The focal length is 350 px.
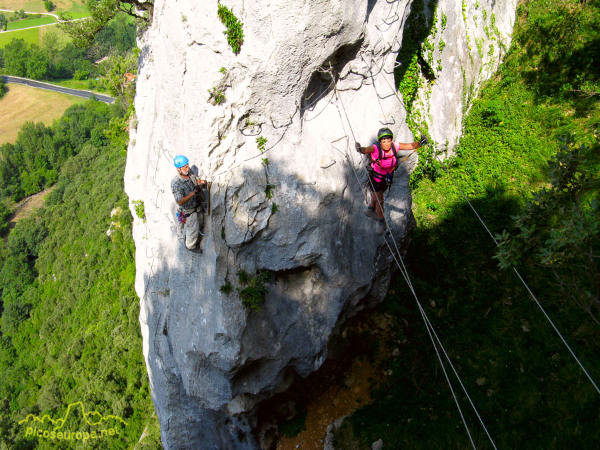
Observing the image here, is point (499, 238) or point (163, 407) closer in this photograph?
point (499, 238)

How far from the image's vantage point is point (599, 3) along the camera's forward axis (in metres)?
10.5

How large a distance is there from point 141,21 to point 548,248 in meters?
12.7

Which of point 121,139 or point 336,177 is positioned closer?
point 336,177

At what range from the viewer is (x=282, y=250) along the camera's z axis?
6.96 m

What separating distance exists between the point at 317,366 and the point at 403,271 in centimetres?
342

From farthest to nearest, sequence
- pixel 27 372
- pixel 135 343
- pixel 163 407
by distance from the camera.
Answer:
pixel 27 372
pixel 135 343
pixel 163 407

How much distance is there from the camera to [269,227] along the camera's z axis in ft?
22.4

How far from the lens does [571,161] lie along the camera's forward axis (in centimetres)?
503

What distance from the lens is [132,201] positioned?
993cm

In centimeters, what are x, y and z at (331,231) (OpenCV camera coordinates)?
(65, 12, 724)

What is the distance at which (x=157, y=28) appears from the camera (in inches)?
326

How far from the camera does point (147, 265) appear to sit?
8.96 m

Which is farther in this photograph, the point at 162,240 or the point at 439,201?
the point at 439,201

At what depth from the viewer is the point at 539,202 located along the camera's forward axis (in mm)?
5398

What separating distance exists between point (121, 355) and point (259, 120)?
16887 millimetres

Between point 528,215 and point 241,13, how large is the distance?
5.64 meters

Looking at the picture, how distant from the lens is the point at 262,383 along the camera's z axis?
755 centimetres

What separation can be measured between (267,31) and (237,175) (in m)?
2.49

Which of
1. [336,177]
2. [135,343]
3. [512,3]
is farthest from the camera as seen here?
[135,343]

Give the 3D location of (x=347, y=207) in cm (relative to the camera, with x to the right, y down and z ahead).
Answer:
(100, -37, 755)

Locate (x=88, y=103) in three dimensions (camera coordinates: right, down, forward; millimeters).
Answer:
(-43846, -25272, 73250)

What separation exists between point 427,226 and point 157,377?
809 cm
